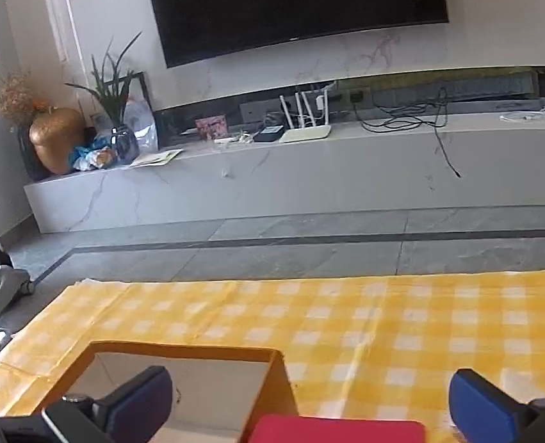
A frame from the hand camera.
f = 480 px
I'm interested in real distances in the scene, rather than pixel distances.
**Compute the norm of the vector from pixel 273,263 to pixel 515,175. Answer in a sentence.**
Pixel 515,175 lies at a distance from pixel 273,263 of about 3 ft.

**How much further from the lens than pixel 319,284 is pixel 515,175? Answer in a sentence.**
The distance from the camera to pixel 515,175 exceeds that to pixel 319,284 by 3 ft.

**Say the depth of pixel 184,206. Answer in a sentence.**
The camera depth at pixel 184,206 is 7 ft.

